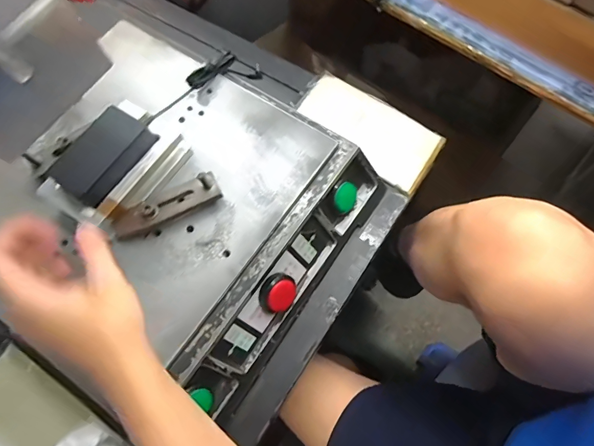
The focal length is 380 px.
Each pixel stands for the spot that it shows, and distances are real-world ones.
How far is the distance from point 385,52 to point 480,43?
0.58m

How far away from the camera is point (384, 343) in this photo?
3.521 ft

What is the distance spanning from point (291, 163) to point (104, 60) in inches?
7.72

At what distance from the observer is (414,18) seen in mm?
507

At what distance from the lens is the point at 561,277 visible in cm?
24.4

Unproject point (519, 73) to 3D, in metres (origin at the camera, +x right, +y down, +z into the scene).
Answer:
(0.278, -0.186, 0.458)

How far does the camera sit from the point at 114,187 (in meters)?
0.40

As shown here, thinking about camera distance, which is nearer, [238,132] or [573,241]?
[573,241]

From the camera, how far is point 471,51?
1.574ft

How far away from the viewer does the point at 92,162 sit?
405 millimetres

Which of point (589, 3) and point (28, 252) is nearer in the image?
point (28, 252)

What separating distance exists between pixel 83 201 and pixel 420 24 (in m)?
0.46

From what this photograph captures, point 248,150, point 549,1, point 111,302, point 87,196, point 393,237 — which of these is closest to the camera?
point 111,302

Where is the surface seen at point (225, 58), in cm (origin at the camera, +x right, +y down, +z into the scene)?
(-8.8, -20.8, 50.4)

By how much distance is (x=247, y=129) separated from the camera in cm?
46.5

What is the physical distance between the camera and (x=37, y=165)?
0.44 meters

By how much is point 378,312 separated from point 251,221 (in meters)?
0.78

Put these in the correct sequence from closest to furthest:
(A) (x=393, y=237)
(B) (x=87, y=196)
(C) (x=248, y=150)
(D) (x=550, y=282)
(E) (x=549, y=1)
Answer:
(D) (x=550, y=282)
(B) (x=87, y=196)
(C) (x=248, y=150)
(E) (x=549, y=1)
(A) (x=393, y=237)

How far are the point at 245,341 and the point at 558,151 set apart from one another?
1163 millimetres

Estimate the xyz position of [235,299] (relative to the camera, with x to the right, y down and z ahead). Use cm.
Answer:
(-6.2, 8.0, 40.2)

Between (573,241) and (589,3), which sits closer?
(573,241)

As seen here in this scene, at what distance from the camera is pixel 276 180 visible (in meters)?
0.43

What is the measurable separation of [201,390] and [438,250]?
280mm
